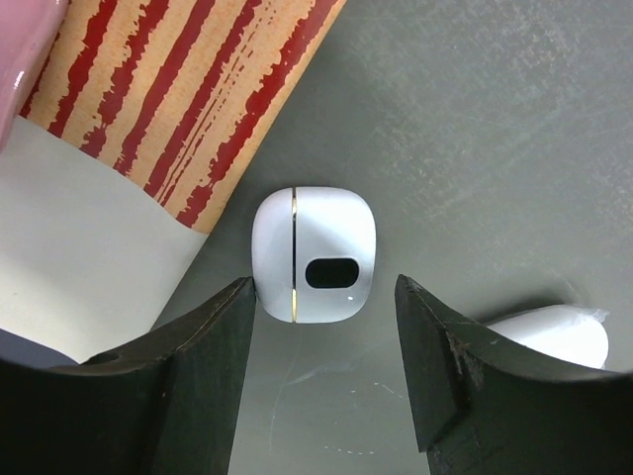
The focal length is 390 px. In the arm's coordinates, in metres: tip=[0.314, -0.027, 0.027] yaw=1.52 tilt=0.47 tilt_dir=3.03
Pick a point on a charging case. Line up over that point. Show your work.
Charging case: pixel (313, 233)
Where the gripper would land: (324, 287)
Offset right in the image ~ -0.003 m
Offset up in the image ~ 0.027 m
Image right, in the arm's axes = (cos(yaw), sin(yaw)) = (cos(1.52), sin(1.52)) = (0.051, 0.999)
Image up, in the arm's axes = (-sin(yaw), cos(yaw)) = (-0.999, 0.051)
Move = offset right * image right + offset up * image up = -0.003 * (0.051, 0.999) + 0.027 * (-0.999, 0.051) = (-0.027, -0.002) m
New position = tip + move = (0.314, -0.027) + (-0.027, -0.002) = (0.287, -0.029) m
Length of the move = sqrt((-0.027)**2 + (-0.002)**2) = 0.027 m
Lined up before the move (within 0.02 m)? 0.027 >= 0.02, so no
